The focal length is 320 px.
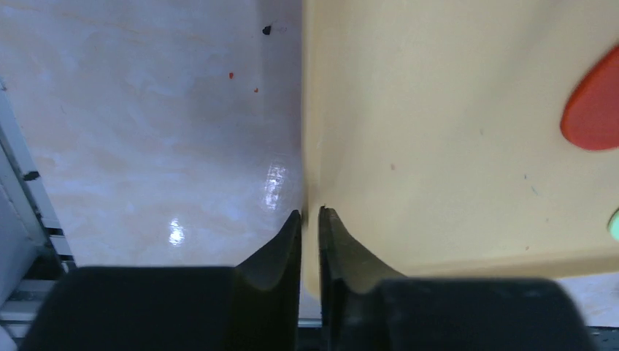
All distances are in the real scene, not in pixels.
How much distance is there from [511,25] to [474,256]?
0.154m

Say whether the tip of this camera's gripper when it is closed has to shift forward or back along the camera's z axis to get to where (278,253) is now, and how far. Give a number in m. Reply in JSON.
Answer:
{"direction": "back", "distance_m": 0.056}

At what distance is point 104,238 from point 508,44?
0.229 meters

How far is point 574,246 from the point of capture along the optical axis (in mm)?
217

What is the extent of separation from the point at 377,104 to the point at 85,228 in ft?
0.577

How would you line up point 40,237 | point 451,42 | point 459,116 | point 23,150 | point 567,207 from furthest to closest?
point 40,237, point 567,207, point 23,150, point 459,116, point 451,42

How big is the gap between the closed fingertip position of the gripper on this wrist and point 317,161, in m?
0.027

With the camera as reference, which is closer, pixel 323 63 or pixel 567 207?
pixel 323 63

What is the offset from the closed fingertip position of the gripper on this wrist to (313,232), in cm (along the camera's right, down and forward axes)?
(-0.1, 1.5, 3.8)

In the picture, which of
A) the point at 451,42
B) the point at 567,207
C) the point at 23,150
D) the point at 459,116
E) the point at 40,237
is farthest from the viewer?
the point at 40,237

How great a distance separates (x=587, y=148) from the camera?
0.157 metres

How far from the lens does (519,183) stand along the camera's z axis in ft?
0.570

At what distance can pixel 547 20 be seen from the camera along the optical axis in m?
0.117

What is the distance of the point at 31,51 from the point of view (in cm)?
11.6

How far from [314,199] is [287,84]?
6.4cm

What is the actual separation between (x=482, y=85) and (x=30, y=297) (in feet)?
1.105

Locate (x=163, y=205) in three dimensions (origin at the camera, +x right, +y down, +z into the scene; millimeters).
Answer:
(-83, 16, 172)

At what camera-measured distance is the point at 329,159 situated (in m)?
0.154

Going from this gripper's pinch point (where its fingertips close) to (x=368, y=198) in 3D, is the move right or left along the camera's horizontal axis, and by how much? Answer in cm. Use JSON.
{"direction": "right", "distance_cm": 2.9}

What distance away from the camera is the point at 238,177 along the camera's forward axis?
0.163 meters

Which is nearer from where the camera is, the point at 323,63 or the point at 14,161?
the point at 323,63

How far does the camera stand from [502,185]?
17.4cm

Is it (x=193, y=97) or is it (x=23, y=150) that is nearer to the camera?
(x=193, y=97)

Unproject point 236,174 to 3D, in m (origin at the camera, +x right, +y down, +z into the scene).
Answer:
(-0.040, -0.001, 0.161)

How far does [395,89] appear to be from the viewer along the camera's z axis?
132 mm

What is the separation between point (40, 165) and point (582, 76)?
250 millimetres

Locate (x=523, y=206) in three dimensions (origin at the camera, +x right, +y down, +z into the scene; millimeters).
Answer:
(124, 18, 187)
